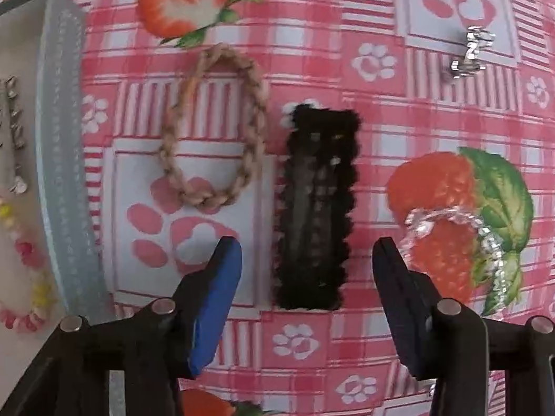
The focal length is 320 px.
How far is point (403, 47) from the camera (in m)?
0.137
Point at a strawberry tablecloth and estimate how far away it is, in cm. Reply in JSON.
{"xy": [407, 23], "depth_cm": 13.8}
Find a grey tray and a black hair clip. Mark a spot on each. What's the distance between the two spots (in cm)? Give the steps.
Grey tray: pixel (61, 139), depth ≈ 10.2 cm
Black hair clip: pixel (314, 207), depth ≈ 12.3 cm
Offset in the image plane ≈ 10.4 cm
Depth offset = 12.3 - 10.2 = 2.1 cm
Straight-line distance = √(offset in the image plane² + depth offset²) = √(10.4² + 2.1²) = 10.6 cm
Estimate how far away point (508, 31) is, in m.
0.145
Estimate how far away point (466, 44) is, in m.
0.141
